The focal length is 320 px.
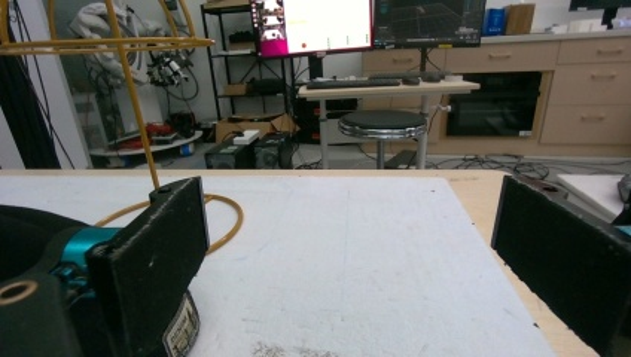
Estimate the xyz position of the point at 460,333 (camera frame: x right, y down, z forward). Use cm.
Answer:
(8.7, 9.4, 19.3)

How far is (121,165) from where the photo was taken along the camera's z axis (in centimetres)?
256.0

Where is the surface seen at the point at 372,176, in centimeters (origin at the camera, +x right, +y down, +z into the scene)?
(7.9, -0.2, 44.8)

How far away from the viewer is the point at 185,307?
0.18 metres

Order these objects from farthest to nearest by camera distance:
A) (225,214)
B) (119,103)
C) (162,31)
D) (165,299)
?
(162,31), (119,103), (225,214), (165,299)

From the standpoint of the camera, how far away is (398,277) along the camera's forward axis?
24.4 cm

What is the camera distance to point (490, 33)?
2.22 meters

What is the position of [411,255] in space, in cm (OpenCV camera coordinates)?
(8.0, 6.4, 26.9)

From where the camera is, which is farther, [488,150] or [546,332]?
[488,150]

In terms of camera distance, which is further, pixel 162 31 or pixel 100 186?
pixel 162 31

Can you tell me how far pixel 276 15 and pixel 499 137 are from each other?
1.84 m

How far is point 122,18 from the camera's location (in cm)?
253.8

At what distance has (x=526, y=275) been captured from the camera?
0.273 feet

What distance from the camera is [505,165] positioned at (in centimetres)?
227.4

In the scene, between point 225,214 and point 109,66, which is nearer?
point 225,214

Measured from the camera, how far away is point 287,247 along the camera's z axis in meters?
0.29

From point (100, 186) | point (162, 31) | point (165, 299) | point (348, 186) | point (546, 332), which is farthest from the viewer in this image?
point (162, 31)

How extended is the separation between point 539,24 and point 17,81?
310.7 centimetres

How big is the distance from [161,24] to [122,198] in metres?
3.25

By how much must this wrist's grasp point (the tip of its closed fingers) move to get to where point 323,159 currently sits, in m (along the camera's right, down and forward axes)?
(0.039, -0.114, 1.823)

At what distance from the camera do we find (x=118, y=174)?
19.89 inches

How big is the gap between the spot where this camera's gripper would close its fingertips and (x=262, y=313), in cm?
14.2

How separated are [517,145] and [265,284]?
8.771 ft

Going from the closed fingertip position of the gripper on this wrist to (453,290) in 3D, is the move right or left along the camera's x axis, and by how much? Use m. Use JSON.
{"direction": "right", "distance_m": 0.088}

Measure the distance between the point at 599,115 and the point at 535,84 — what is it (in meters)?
0.46

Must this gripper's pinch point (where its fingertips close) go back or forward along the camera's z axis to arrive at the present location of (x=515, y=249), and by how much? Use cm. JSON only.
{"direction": "back", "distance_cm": 2.5}

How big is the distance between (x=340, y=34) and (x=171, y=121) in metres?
2.06
